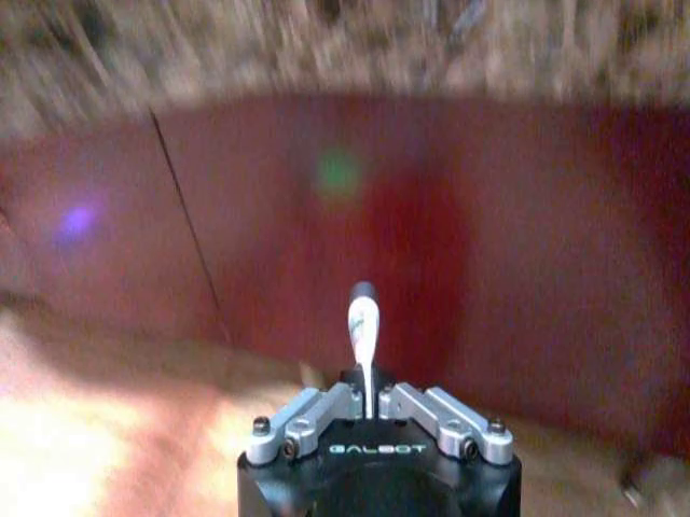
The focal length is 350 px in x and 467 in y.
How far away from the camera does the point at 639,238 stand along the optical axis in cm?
32.8

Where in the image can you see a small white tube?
(363, 319)
